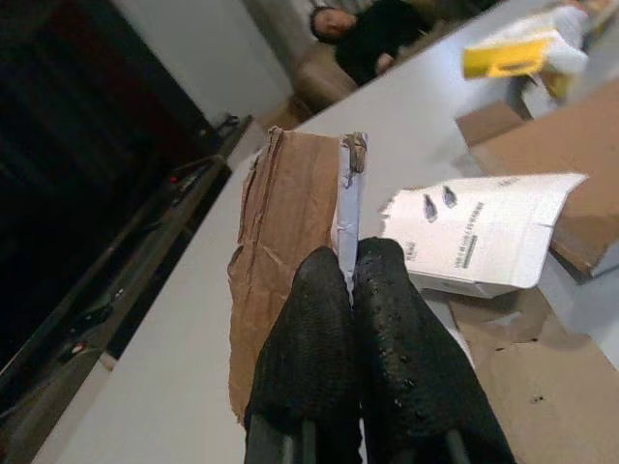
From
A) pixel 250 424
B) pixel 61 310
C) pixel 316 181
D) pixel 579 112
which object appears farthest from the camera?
pixel 61 310

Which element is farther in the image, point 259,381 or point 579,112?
point 579,112

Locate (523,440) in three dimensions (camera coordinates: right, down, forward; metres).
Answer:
(0.092, 0.093, 0.173)

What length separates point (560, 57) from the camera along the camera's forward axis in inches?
12.39

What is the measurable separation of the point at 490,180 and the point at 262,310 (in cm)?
19.9

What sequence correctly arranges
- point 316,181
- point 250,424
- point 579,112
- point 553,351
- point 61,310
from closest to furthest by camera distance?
point 250,424
point 316,181
point 553,351
point 579,112
point 61,310

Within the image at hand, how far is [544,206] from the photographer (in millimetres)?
209

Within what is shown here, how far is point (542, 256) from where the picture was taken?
19.5 cm

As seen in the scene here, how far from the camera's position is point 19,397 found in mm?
852

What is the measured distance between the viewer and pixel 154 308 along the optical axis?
0.552 meters

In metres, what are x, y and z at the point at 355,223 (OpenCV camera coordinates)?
(0.011, -0.002, 0.100)

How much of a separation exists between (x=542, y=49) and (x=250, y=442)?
1.226ft

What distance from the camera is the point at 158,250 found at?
1106 mm

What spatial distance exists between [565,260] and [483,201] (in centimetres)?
5.8

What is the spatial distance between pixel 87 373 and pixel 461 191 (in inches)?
34.87

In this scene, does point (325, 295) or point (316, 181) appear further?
point (316, 181)

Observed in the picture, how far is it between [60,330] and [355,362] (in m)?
1.160

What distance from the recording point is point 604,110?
0.953 ft

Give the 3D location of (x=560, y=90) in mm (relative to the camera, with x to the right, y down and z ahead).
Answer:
(207, -117, 329)

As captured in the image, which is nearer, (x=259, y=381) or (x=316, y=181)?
(x=259, y=381)

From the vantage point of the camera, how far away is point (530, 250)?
200 mm

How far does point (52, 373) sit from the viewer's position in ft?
2.789
